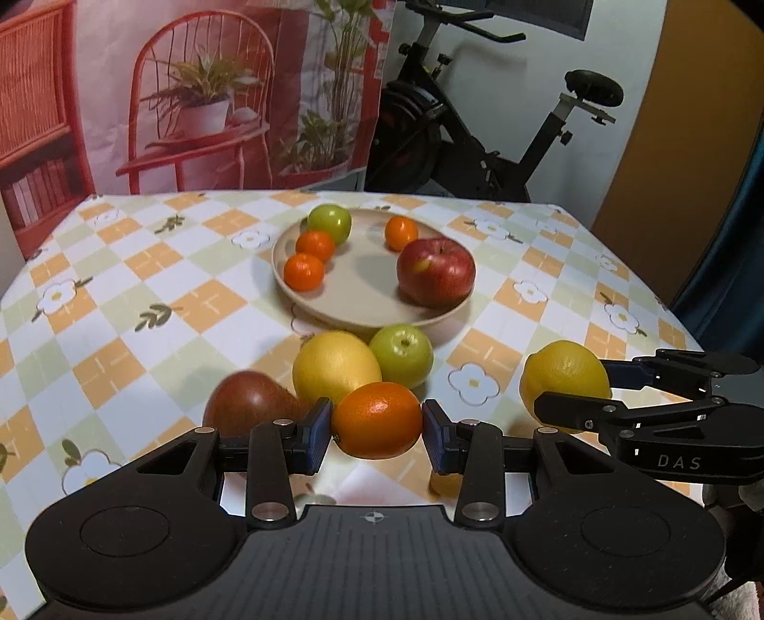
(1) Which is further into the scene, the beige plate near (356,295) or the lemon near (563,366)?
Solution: My answer is the beige plate.
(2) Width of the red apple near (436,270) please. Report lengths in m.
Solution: roughly 0.068 m
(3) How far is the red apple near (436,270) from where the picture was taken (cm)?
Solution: That's 28.8 cm.
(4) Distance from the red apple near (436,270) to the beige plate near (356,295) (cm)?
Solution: Close to 8.1 cm.
